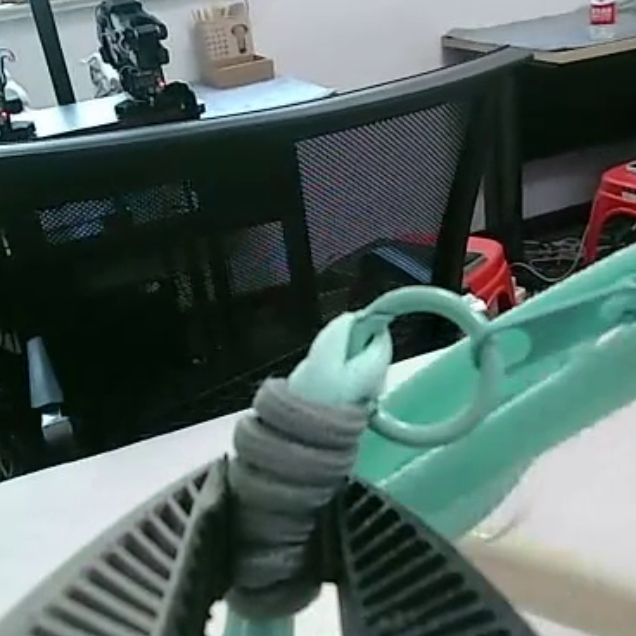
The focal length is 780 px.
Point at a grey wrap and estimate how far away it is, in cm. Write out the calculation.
Location: (296, 445)
Endpoints: (246, 615), (308, 403)
Apparent span = sqrt((308 - 246)**2 + (615 - 403)**2) = 221 px
Real span ~ 3.4 cm
Distance = focal length * real span / apparent span = 780 * 3.4 / 221 = 12.0 cm
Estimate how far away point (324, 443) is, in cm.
11.8
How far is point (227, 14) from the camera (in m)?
2.099
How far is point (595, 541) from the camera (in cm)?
37.3
